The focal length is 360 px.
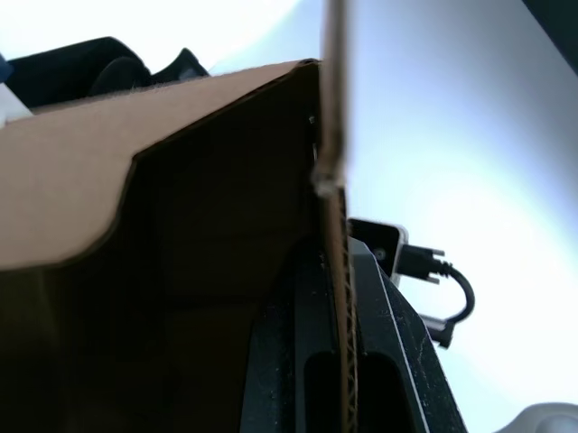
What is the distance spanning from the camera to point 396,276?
0.706 feet

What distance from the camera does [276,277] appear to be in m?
0.074

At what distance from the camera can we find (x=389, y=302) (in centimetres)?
6.8

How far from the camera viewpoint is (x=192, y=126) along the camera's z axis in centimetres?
5.7

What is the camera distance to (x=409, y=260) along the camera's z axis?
213 mm

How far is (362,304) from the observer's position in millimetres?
67

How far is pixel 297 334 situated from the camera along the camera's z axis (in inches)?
2.46

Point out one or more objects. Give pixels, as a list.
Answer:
- thin cardboard wall (336, 270)
